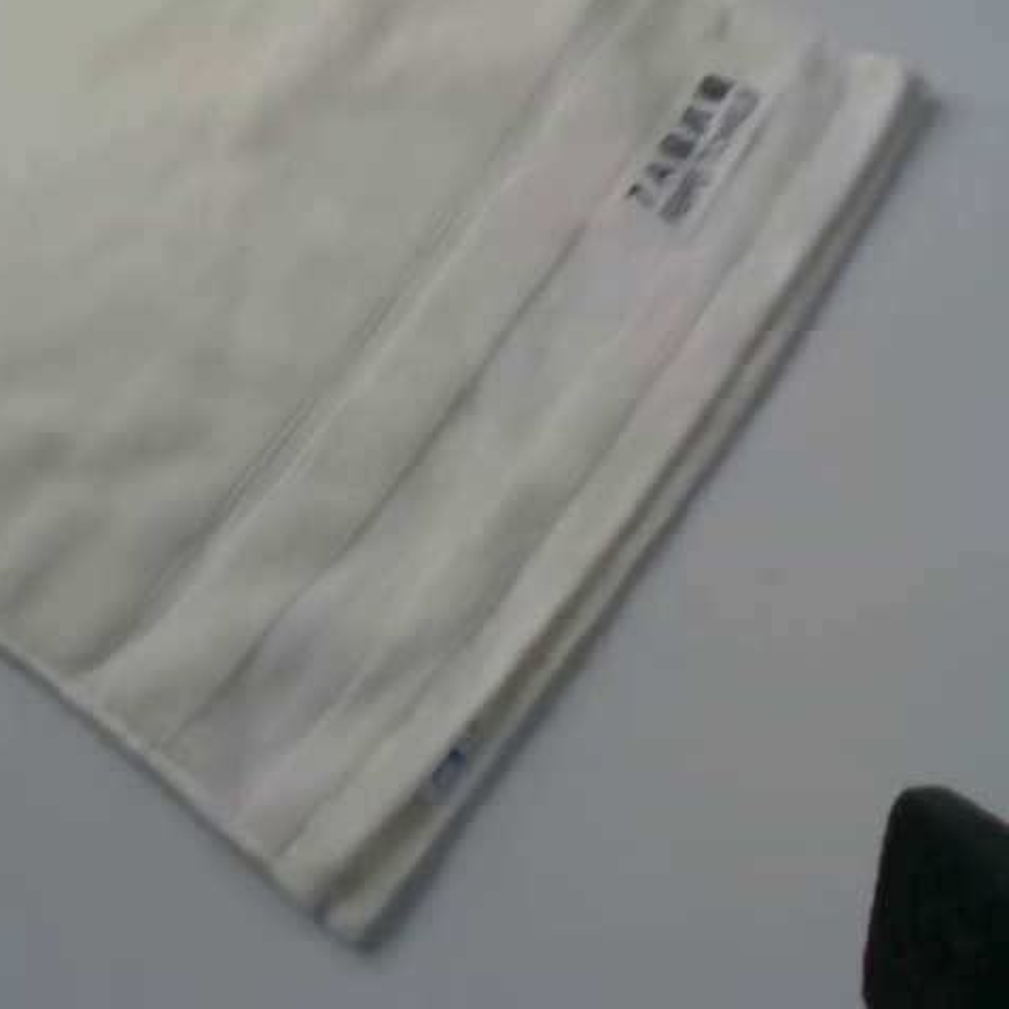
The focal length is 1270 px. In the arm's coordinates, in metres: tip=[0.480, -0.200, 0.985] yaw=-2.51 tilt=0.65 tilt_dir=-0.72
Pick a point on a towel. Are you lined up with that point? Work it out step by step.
Towel: at (246, 352)
Going straight down, the gripper lands at: (487, 828)
Offset right in the image ≈ -0.075 m
Offset up in the image ≈ 0.155 m
Image right, in the arm's axes = (cos(yaw), sin(yaw)) = (cos(-2.51), sin(-2.51)) = (-0.807, -0.590)
Image up, in the arm's axes = (-sin(yaw), cos(yaw)) = (0.590, -0.807)
Move = offset right * image right + offset up * image up = -0.075 * (-0.807, -0.590) + 0.155 * (0.590, -0.807) = (0.152, -0.081) m
New position = tip + move = (0.480, -0.200) + (0.152, -0.081) = (0.632, -0.281) m
Length of the move = sqrt(0.152^2 + (-0.081)^2) = 0.172 m
Lined up (within 0.02 m)? 0.172 >= 0.02, so no
